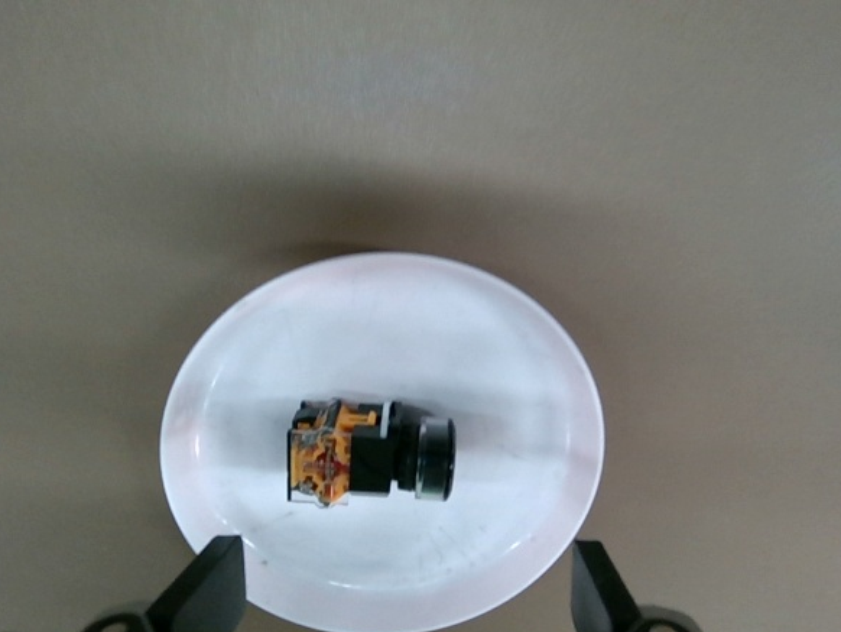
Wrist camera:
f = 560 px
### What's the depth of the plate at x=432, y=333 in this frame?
approximately 9.2 inches

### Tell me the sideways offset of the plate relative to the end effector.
right 0.2 inches

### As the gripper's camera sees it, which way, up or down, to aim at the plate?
up

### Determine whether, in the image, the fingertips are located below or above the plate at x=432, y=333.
below

